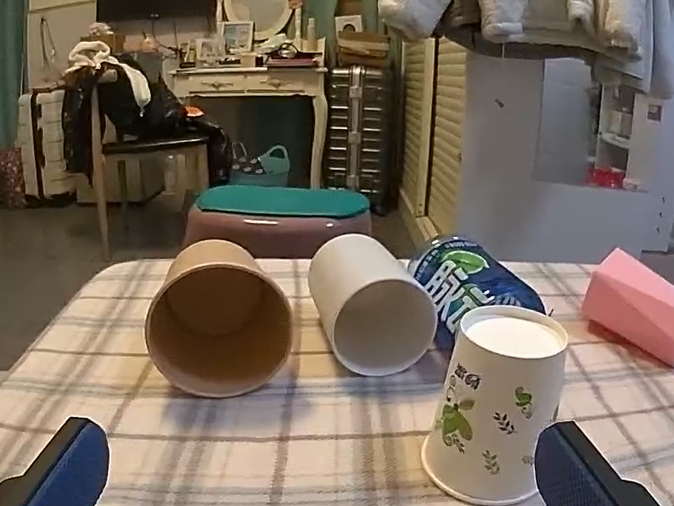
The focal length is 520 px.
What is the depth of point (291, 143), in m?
2.587
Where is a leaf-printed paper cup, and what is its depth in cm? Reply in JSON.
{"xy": [497, 406], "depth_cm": 21.7}
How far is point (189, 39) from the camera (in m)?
2.594
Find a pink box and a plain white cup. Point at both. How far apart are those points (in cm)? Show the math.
Pink box: at (646, 317), depth ≈ 34.3 cm
Plain white cup: at (370, 302), depth ≈ 32.5 cm
Difference in the image plane ≈ 21.8 cm
Depth difference = 34.3 − 32.5 = 1.8 cm
Straight-line distance = √(difference in the image plane² + depth difference²) = √(21.8² + 1.8²) = 21.9 cm
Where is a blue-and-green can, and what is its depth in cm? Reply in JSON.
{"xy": [472, 281], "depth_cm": 33.3}
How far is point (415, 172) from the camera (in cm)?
225.0
